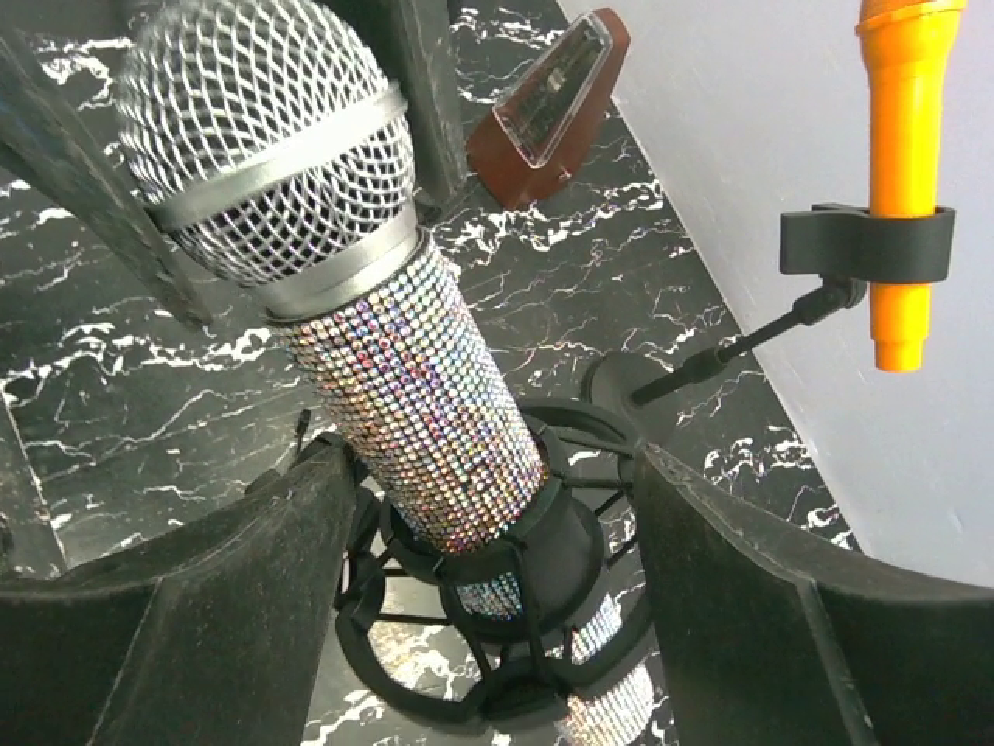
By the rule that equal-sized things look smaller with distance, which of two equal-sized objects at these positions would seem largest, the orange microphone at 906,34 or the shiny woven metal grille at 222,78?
The shiny woven metal grille
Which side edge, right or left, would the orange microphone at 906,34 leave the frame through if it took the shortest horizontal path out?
Right
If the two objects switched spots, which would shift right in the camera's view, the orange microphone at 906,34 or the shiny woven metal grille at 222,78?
The shiny woven metal grille
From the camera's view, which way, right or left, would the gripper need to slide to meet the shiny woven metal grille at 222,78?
Left
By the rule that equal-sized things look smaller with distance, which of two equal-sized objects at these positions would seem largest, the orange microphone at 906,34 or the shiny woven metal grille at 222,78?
The shiny woven metal grille
